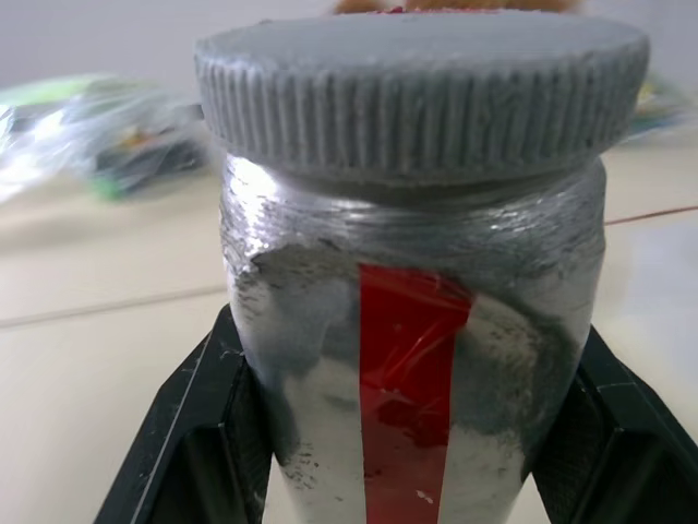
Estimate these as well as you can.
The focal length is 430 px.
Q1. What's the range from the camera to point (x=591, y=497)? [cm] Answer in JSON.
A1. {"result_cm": 6.1}

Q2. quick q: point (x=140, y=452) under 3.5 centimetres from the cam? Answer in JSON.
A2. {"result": false}

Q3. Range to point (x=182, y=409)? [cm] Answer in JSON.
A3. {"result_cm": 5.9}

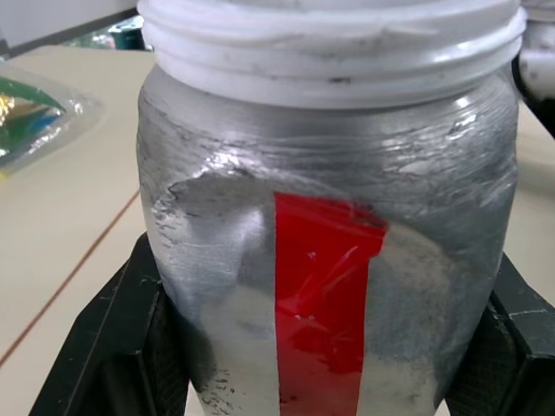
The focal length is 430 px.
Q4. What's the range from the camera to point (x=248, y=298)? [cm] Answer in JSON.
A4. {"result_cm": 5.7}

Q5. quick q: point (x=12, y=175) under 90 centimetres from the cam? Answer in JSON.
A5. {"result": true}

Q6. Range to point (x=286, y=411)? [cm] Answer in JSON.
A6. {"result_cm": 6.7}

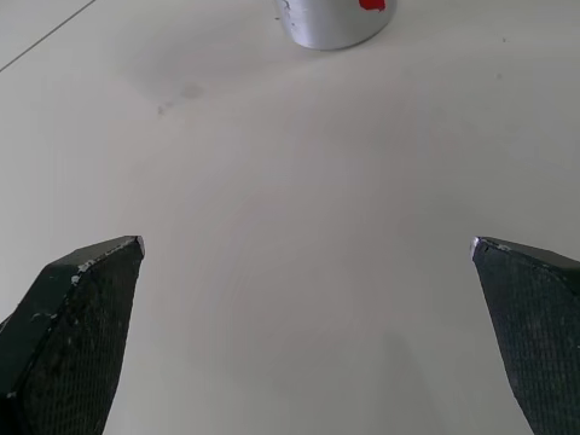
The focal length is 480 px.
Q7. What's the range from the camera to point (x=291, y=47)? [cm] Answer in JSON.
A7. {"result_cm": 19.0}

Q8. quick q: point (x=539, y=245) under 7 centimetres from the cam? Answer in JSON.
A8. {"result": false}

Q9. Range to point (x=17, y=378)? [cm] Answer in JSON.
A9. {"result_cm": 5.4}

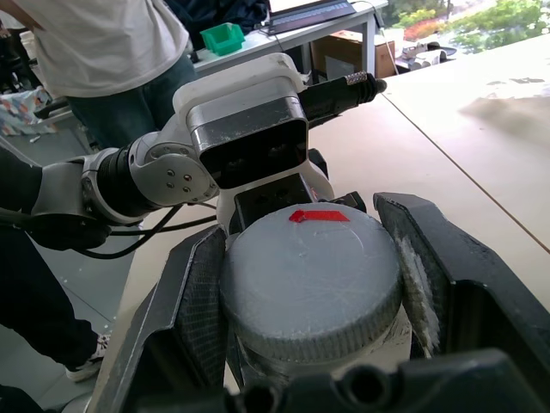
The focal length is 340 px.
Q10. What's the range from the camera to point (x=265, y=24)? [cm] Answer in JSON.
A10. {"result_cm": 132.5}

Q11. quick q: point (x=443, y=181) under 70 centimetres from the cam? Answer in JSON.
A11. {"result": true}

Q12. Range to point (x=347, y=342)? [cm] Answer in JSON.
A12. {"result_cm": 7.2}

